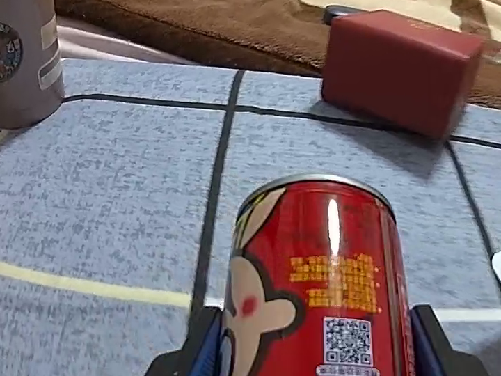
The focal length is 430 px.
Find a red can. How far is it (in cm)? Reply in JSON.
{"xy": [321, 338], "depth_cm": 9.0}
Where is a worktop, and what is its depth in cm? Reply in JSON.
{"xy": [42, 214], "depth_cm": 20.2}
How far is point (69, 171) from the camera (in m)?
0.227
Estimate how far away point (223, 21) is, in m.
0.476
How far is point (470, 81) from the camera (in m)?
0.298
